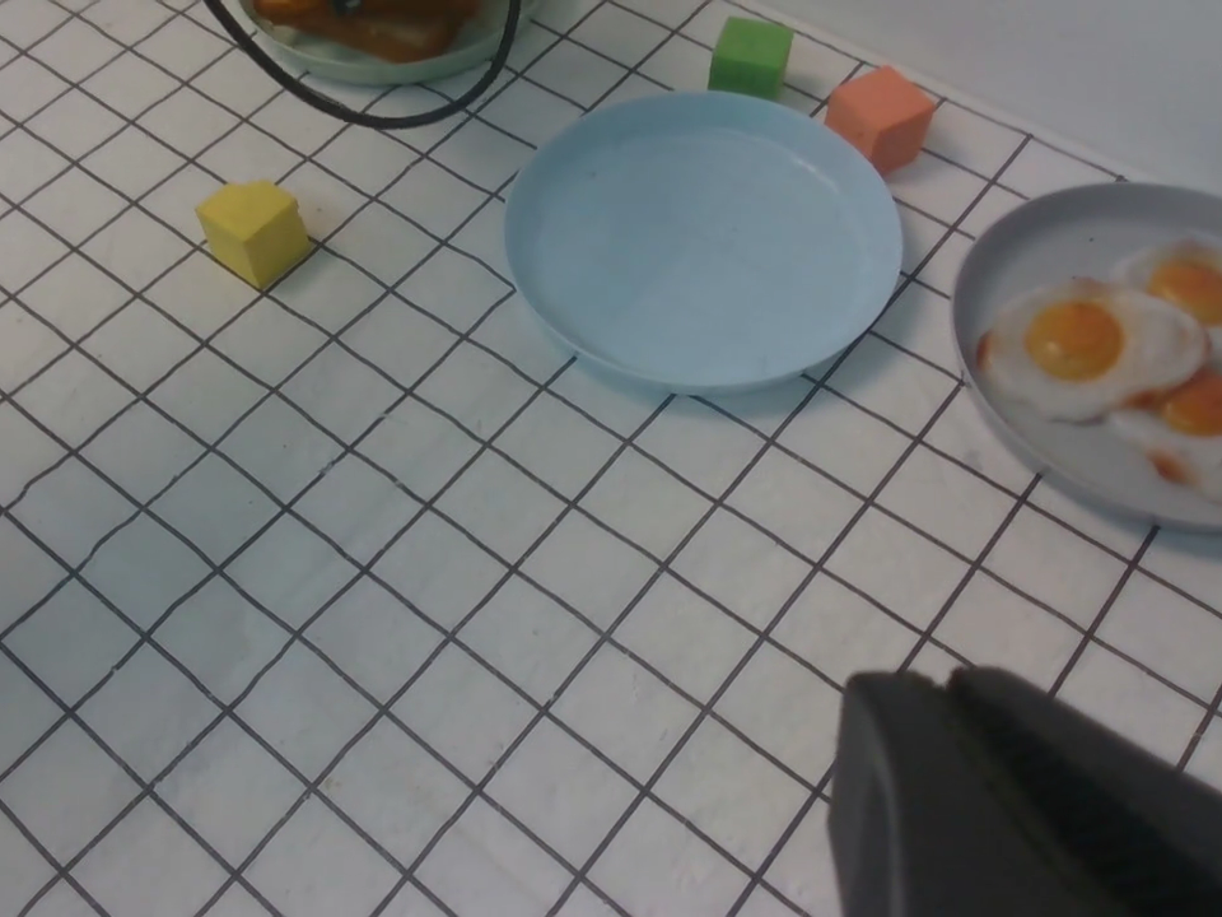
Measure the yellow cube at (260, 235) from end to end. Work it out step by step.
True size ≈ 4.8 cm
Edges: (223, 188), (287, 269)
Size in the image = √((287 − 223)² + (269 − 188)²) = 103 px
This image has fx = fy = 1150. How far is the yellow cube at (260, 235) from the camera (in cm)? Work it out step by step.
Depth = focal length × true size / size in the image = 1150 × 4.8 / 103 = 53.6 cm
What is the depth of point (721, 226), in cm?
57.8
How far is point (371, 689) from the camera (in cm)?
45.9
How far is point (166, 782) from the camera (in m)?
0.44
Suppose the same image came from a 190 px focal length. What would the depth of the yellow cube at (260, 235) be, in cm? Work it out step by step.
Depth = focal length × true size / size in the image = 190 × 4.8 / 103 = 8.9 cm
